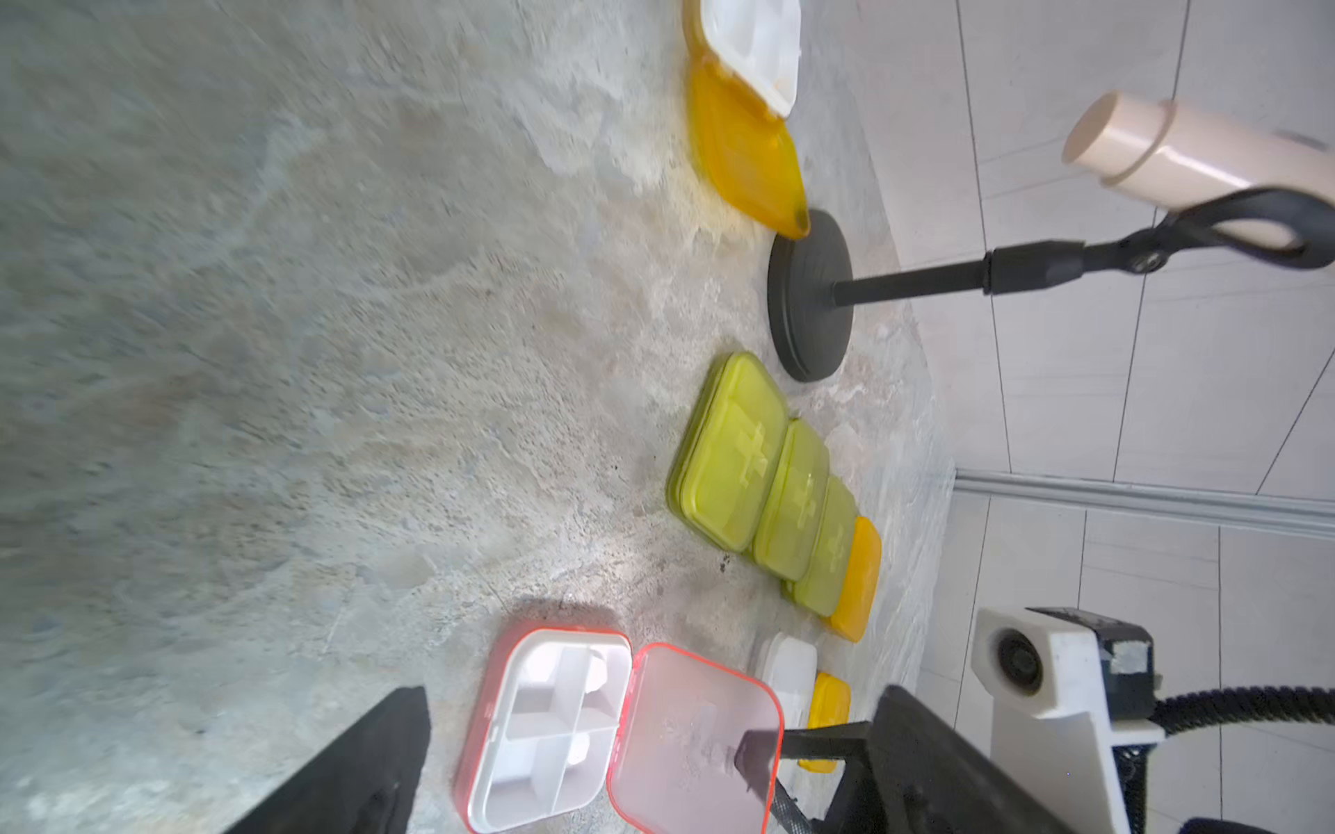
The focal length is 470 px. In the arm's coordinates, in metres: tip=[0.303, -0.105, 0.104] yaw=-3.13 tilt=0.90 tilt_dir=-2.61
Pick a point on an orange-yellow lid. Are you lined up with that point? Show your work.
Orange-yellow lid: at (850, 615)
Going straight down, the gripper lands at: (444, 585)
Gap right in the picture ≈ 0.325 m
Gap up in the picture ≈ -0.108 m
Picture right, in the arm's axes = (cos(yaw), sin(yaw)) = (cos(-3.13), sin(-3.13)) = (-1.000, -0.012)
Picture up, in the arm's axes = (-sin(yaw), cos(yaw)) = (0.012, -1.000)
Move = gap right × picture right + gap up × picture up = 0.325 × (-1.000, -0.012) + (-0.108) × (0.012, -1.000) = (-0.326, 0.104) m
Goal = tip + move = (0.303, -0.105) + (-0.326, 0.104) = (-0.023, -0.001) m
Distance to move = √((-0.326)² + 0.104²) = 0.342 m
Lined up (within 0.02 m)? 0.342 ≥ 0.02, so no
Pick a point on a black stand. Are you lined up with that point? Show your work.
Black stand: at (818, 293)
Going straight down, the gripper lands at: (444, 585)
Gap right in the picture ≈ 0.246 m
Gap up in the picture ≈ 0.126 m
Picture right, in the arm's axes = (cos(yaw), sin(yaw)) = (cos(-3.13), sin(-3.13)) = (-1.000, -0.012)
Picture up, in the arm's axes = (-sin(yaw), cos(yaw)) = (0.012, -1.000)
Move = gap right × picture right + gap up × picture up = 0.246 × (-1.000, -0.012) + 0.126 × (0.012, -1.000) = (-0.244, -0.129) m
Goal = tip + move = (0.303, -0.105) + (-0.244, -0.129) = (0.059, -0.234) m
Distance to move = √((-0.244)² + (-0.129)²) = 0.276 m
Lined up (within 0.02 m)? 0.276 ≥ 0.02, so no
